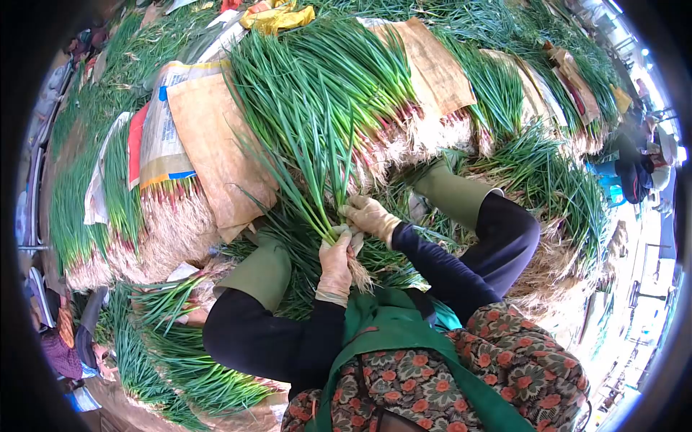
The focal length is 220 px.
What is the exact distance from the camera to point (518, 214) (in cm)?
39.1

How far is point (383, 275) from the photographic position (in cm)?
60.9

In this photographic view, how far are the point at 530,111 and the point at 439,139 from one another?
2.227 ft

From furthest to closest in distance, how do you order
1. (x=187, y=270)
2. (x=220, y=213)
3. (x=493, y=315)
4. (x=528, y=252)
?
(x=187, y=270) > (x=220, y=213) > (x=528, y=252) > (x=493, y=315)

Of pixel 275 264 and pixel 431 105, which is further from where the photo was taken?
pixel 431 105

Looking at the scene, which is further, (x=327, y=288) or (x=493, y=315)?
(x=327, y=288)

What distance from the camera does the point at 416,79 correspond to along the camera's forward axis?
2.010 feet

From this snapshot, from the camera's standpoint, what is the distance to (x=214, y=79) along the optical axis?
48.7cm

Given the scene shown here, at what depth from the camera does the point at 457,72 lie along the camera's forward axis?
60.0cm

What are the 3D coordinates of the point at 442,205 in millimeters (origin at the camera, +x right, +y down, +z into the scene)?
(272, -34, 643)

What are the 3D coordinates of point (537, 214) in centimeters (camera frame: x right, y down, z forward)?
(56.9, -0.6, 51.4)

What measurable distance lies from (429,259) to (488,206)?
231 millimetres

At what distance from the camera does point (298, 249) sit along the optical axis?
0.635 meters

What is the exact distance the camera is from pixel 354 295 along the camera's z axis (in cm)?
50.7

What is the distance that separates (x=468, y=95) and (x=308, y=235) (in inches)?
28.12

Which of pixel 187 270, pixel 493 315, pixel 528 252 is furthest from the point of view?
pixel 187 270

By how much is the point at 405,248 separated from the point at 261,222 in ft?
1.425

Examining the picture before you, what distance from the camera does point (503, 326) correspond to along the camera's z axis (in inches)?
8.34

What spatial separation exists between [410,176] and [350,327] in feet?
1.706

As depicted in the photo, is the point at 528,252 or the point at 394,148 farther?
the point at 394,148

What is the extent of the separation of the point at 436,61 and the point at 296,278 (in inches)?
34.17

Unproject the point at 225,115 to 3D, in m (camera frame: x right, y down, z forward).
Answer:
(-0.380, -0.299, 0.523)

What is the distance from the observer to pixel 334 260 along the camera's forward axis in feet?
1.332
